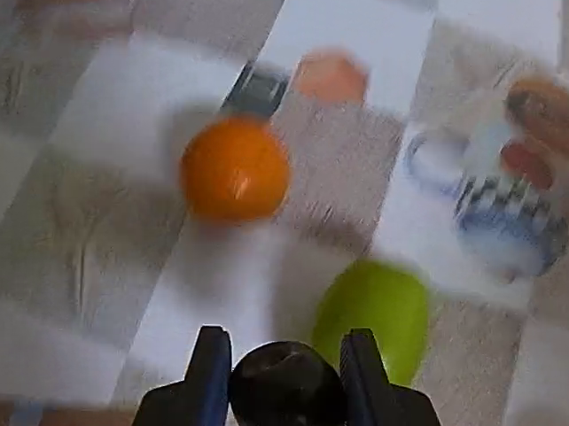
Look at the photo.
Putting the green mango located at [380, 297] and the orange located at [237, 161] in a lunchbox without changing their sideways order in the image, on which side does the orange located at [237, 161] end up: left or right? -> Left.
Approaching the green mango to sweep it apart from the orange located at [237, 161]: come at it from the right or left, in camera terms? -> Left.
